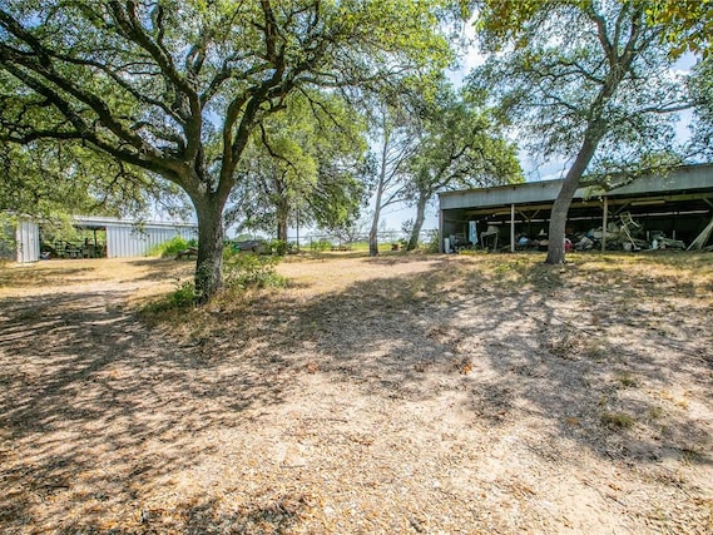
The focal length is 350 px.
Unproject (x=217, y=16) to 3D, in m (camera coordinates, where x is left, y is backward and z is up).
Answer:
(1.88, -4.81, 3.42)

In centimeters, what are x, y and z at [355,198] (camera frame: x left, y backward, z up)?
(3, -2015, 401)

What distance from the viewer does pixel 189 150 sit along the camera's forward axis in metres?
6.14

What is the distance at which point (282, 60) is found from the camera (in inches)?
212

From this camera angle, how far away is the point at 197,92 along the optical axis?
6197 mm

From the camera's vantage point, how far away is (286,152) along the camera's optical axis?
1154 cm

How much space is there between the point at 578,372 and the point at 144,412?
3903 millimetres

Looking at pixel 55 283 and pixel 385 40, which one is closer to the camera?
pixel 385 40

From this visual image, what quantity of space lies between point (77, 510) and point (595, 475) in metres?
2.85

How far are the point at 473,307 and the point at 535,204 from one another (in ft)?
36.7

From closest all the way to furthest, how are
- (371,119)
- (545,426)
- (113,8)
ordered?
(545,426)
(113,8)
(371,119)

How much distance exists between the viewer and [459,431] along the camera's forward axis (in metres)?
2.46

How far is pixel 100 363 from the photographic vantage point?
408cm

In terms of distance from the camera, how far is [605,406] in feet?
8.74

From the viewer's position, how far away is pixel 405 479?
6.56ft

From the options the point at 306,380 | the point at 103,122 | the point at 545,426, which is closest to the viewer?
the point at 545,426

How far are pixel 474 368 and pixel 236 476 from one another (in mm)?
2412

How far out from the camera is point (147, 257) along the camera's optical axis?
21.8 meters

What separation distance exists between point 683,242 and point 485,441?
16.0 m

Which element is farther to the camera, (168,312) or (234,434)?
(168,312)

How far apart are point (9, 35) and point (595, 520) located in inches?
334

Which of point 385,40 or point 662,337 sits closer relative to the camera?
point 662,337

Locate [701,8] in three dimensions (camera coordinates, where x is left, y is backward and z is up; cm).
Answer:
(-220, -210, 165)
